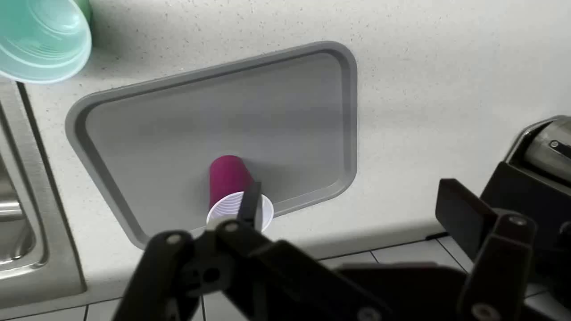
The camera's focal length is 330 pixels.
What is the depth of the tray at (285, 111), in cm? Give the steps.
Physical size ≈ 41.5 cm
Opposite edges: (90, 177), (357, 116)
Size in pixels = sqrt((357 - 90)^2 + (177 - 116)^2) = 274 px
Depth = focal length * physical size / size in pixels = 330 * 41.5 / 274 = 50.0 cm
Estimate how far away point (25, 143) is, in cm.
42.1
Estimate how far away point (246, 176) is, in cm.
47.6
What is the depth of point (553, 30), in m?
0.60
